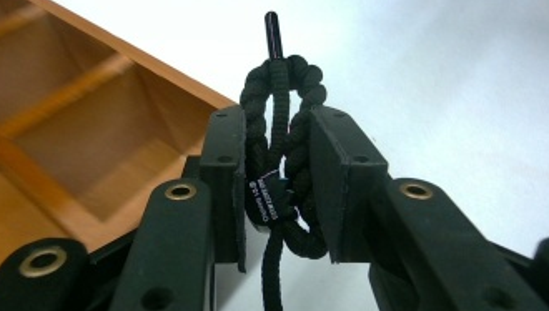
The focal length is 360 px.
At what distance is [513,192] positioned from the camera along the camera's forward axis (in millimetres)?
171

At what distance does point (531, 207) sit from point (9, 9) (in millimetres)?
287

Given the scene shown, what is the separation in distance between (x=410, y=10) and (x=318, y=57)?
0.298 ft

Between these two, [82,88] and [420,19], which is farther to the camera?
[420,19]

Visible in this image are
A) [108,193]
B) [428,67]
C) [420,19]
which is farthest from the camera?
[420,19]

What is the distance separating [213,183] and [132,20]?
22.5cm

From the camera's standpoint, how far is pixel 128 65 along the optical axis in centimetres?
14.7

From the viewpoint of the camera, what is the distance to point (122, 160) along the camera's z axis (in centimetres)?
17.0

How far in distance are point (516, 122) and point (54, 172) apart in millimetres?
227

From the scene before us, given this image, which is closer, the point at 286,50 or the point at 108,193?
the point at 108,193

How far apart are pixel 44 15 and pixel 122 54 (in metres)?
0.058

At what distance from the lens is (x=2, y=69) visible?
0.164 metres

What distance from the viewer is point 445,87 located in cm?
21.6

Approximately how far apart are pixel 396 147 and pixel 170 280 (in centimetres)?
15.5

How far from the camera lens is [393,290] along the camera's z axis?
2.89 inches

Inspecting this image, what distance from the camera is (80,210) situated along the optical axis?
0.334ft

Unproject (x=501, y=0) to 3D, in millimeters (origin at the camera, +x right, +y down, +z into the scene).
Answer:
(169, -116, 279)

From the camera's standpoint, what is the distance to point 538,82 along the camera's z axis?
8.65 inches

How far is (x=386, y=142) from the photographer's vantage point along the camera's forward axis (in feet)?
0.617

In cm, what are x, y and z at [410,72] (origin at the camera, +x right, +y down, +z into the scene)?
(8.2, -5.1, 22.4)

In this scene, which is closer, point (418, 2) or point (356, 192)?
point (356, 192)

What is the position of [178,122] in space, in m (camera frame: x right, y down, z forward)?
(-0.043, -0.015, 0.158)

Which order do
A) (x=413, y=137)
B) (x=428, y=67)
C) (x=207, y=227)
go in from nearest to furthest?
(x=207, y=227)
(x=413, y=137)
(x=428, y=67)
